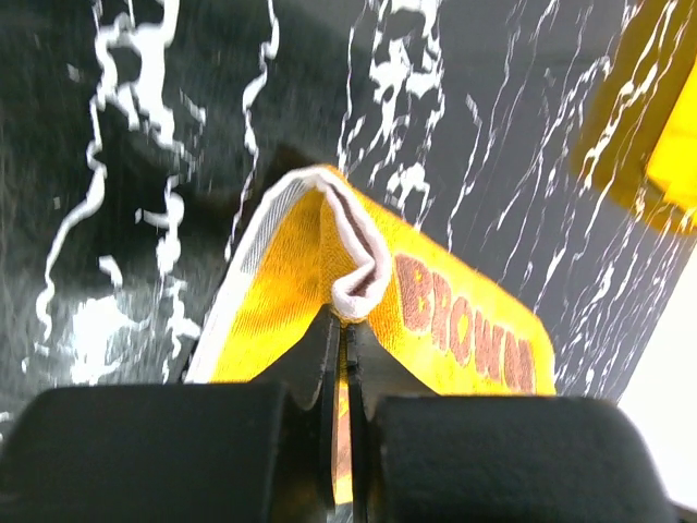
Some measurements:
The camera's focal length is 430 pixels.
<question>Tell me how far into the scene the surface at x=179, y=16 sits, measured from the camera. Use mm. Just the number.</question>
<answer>133</answer>
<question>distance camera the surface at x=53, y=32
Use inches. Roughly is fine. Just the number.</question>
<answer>5</answer>
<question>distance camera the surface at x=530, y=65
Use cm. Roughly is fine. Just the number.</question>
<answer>24</answer>
